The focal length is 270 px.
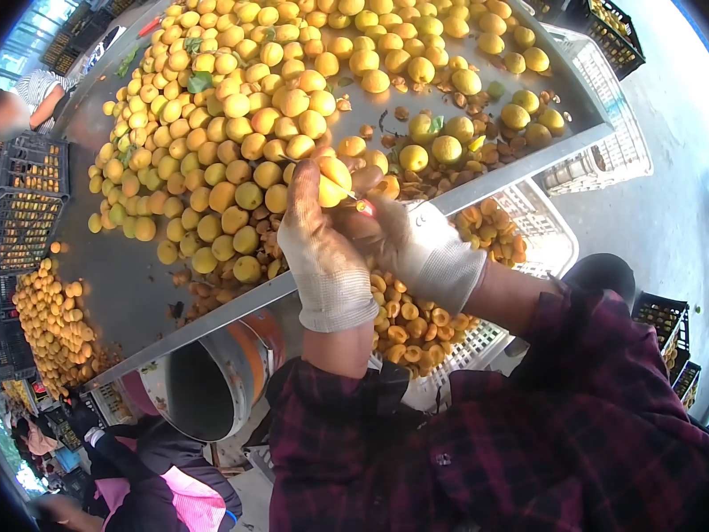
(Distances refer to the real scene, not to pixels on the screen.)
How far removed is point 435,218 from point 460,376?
32.8 centimetres

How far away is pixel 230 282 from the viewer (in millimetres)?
384

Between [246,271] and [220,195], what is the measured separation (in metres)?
0.124

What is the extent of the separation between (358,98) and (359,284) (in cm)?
31.8

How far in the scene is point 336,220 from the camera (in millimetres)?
249

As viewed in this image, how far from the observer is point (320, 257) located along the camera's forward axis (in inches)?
7.91

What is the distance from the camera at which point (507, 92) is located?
0.329 metres

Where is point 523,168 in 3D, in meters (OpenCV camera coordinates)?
(0.223, -0.127, 0.292)

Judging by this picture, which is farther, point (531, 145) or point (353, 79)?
point (353, 79)

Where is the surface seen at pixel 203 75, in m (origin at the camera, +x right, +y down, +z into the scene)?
(-0.271, -0.337, 0.339)

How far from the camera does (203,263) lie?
37.4 centimetres

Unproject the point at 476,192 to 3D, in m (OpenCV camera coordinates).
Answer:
(0.150, -0.089, 0.300)

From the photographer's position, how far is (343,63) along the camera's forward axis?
366 mm

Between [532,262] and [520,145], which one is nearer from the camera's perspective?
[520,145]

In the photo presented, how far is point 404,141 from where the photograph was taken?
34.9cm

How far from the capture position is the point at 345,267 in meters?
0.213

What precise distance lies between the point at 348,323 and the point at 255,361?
0.465m

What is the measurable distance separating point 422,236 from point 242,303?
0.252 meters

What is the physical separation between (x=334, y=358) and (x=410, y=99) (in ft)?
1.298

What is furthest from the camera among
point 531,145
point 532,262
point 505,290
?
point 532,262

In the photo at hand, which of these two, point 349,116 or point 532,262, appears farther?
point 532,262

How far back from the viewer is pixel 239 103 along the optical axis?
0.336 metres

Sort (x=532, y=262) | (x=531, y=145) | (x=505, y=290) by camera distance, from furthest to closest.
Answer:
(x=532, y=262)
(x=531, y=145)
(x=505, y=290)
